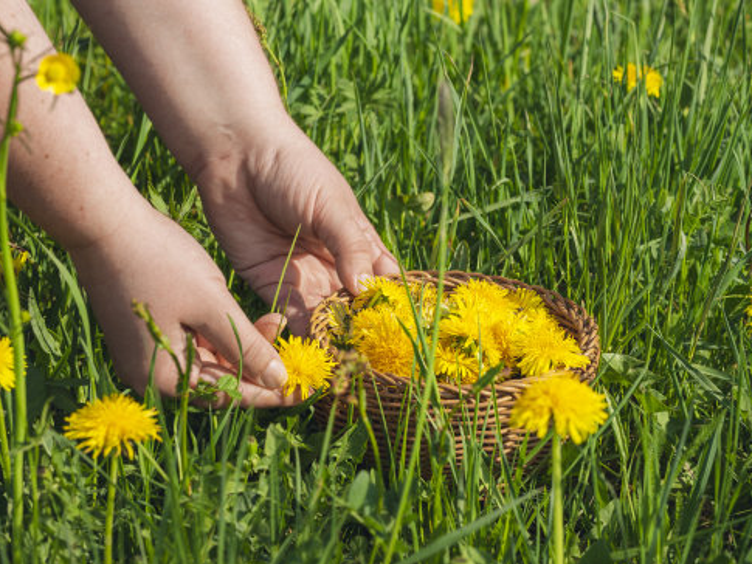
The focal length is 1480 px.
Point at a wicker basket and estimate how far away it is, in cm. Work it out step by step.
Position in the image: (453, 398)
Edges: (317, 411), (599, 358)
Size in the image = sqrt((599 - 317)**2 + (411 - 358)**2) = 287 px
True size ~ 15.6 cm
Depth = focal length * true size / size in the image = 1480 * 15.6 / 287 = 80.4 cm
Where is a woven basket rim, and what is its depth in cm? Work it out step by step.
Position in the image: (453, 282)
Edges: (310, 323), (599, 338)
Size in the image = sqrt((599 - 310)**2 + (338 - 323)**2) = 289 px
True size ~ 17.0 cm
Depth = focal length * true size / size in the image = 1480 * 17.0 / 289 = 87.1 cm
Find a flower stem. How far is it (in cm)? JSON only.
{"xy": [11, 327], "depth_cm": 66.3}
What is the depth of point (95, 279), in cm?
81.2
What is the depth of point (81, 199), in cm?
77.8
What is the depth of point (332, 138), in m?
1.120
